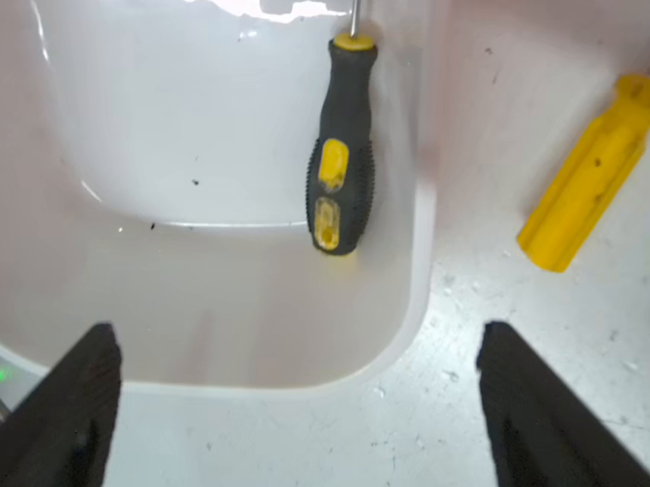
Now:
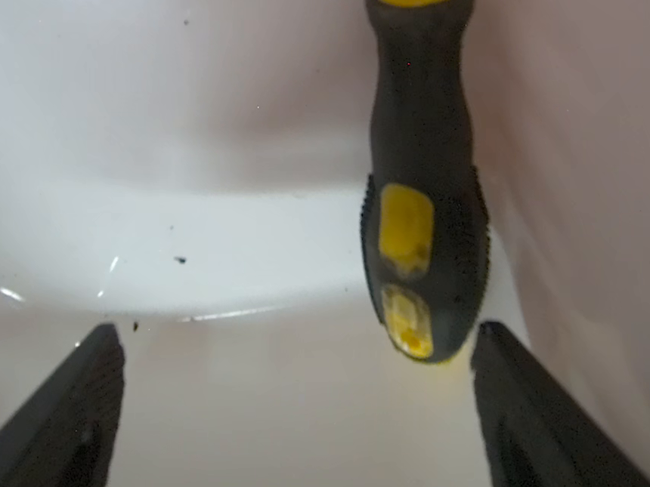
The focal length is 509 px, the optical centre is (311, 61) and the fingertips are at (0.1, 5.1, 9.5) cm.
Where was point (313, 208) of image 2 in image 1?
[282, 168]
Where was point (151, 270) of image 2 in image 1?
[174, 189]
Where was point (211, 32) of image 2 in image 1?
[250, 49]
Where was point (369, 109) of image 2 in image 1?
[322, 103]
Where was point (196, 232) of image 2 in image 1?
[210, 167]
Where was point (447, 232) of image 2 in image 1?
[354, 167]
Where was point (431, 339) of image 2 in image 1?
[339, 233]
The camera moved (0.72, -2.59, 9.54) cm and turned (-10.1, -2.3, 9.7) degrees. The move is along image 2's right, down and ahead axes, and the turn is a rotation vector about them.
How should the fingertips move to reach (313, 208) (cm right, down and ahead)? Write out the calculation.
Match in image 1: (282, 168)
Lens distortion: small
Corrected for the turn = (282, 168) rotated by (10.1, 2.3, -9.7) degrees = (313, 79)
Parallax in y = 79 - 208 = -129 px
Pixels from centre = 79 - 61 = 18 px
Depth = (focal length * move down - pixels from centre * move ahead) / parallax = (509 * (-2.59) - 18 * 9.54) / (-129) = (-1318.31 - 171.72) / (-129) = -1490.03 / (-129) = 11.6 cm
Right of the camera: about 0.0 cm
Down from the camera: about 3.1 cm
Offset = (right, down, depth) - fingertips = (0.0, 3.1, 11.6) - (0.1, 5.1, 9.5) = (-0.1, -2.0, 2.1) cm
Would the fingertips close on that exact spot? no
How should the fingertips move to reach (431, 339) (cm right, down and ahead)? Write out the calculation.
Match in image 1: (339, 233)
Lens distortion: small
Corrected for the turn = (339, 233) rotated by (10.1, 2.3, -9.7) degrees = (378, 130)
Parallax in y = 130 - 339 = -209 px
Pixels from centre = 130 - 61 = 69 px
Depth = (focal length * move down - pixels from centre * move ahead) / parallax = (509 * (-2.59) - 69 * 9.54) / (-209) = (-1318.31 - 658.26) / (-209) = -1976.57 / (-209) = 9.5 cm
Right of the camera: about 2.2 cm
Down from the camera: about 4.8 cm
Offset = (right, down, depth) - fingertips = (2.2, 4.8, 9.5) - (0.1, 5.1, 9.5) = (2.1, -0.3, 0.0) cm
Would the fingertips close on that exact spot? maybe
